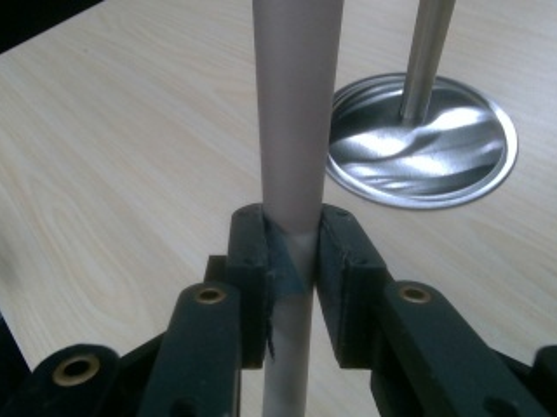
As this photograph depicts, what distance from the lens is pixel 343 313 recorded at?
7.8 centimetres

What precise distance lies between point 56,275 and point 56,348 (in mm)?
52

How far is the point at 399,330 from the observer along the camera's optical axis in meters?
0.065

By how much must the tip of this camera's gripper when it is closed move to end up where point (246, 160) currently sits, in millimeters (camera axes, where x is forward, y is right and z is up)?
(183, -27, 44)

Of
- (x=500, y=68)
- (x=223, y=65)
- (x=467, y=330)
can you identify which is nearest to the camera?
(x=467, y=330)

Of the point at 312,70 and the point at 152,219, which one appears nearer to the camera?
the point at 312,70

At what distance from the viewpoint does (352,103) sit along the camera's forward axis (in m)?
0.313

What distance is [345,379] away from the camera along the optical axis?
0.200 meters

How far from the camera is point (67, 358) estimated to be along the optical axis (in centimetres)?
5.6

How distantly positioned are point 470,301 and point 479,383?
188 mm

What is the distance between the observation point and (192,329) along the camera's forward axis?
6.0 centimetres

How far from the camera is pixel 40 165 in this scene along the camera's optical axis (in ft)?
1.034

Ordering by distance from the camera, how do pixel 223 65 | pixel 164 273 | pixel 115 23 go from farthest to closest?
pixel 115 23
pixel 223 65
pixel 164 273

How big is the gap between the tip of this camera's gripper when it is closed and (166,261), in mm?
159

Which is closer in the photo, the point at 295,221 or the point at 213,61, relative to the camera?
the point at 295,221

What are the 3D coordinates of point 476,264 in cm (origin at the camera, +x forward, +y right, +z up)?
(23.1, 11.6, -3.3)

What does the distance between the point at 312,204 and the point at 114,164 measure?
26.6 centimetres

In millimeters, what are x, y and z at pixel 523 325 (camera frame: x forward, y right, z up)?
(209, 130, -63)

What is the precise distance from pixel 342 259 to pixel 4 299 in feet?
0.860

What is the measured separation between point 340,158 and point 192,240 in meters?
0.123

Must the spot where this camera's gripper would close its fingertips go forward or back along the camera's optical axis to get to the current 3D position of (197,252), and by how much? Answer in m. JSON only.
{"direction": "forward", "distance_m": 0.139}

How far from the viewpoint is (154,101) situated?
350 millimetres

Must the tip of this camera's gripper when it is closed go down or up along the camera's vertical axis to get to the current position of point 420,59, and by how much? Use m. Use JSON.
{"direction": "up", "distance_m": 0.103}

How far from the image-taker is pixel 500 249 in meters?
0.235

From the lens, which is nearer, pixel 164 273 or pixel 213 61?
pixel 164 273

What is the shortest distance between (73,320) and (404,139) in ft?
0.849

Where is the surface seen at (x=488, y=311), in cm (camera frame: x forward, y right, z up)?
(21.5, 11.5, -5.7)
